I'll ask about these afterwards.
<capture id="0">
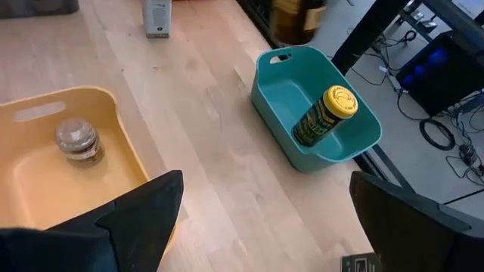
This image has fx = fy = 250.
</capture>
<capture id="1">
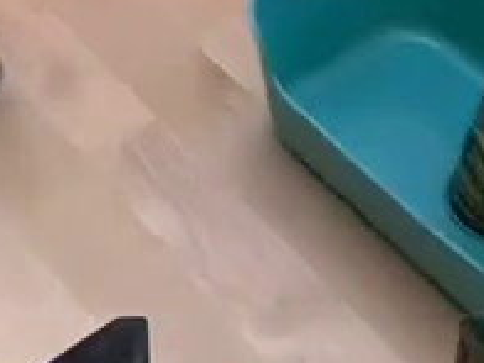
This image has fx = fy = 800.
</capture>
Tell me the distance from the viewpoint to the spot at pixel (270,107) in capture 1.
0.391 m.
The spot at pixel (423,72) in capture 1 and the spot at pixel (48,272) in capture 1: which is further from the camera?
The spot at pixel (423,72) in capture 1.
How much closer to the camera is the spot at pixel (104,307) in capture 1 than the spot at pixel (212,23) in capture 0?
0.153 m.
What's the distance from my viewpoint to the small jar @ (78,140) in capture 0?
0.258 m.
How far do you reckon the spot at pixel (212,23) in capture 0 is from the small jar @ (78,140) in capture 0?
0.363 m.
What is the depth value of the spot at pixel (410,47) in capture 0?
2.559 m.
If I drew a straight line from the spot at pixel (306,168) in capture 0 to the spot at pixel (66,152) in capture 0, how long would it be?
0.306 m.
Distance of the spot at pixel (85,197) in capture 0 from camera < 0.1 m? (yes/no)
No.
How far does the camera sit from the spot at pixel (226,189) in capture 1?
0.395 m.
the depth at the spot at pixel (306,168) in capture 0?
0.368 m.
